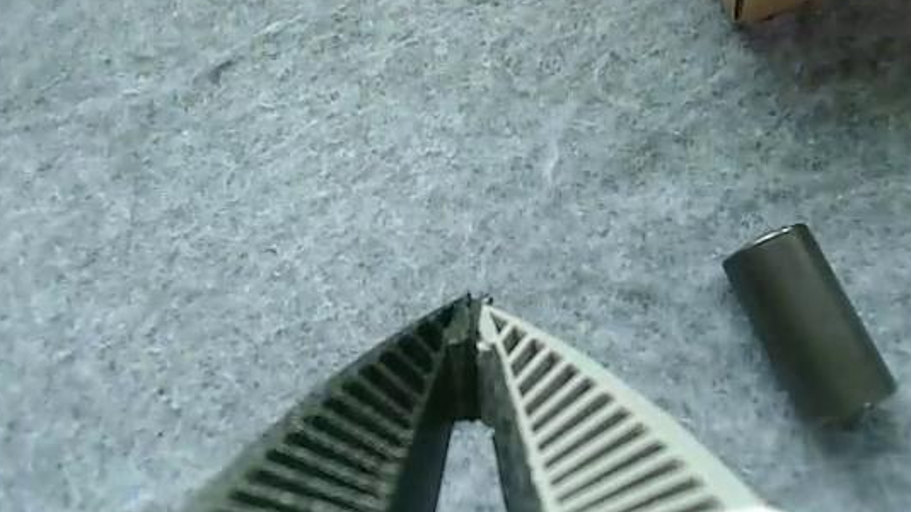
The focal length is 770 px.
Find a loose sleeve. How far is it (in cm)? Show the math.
Location: (811, 321)
Opposite edges: (757, 240), (857, 415)
Size in pixels = sqrt((857 - 757)^2 + (415 - 240)^2) = 202 px
Actual size ≈ 3.4 cm
Depth = focal length * actual size / size in pixels = 770 * 3.4 / 202 = 13.0 cm
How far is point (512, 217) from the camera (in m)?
0.169
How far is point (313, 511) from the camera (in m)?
0.084
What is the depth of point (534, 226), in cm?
16.7
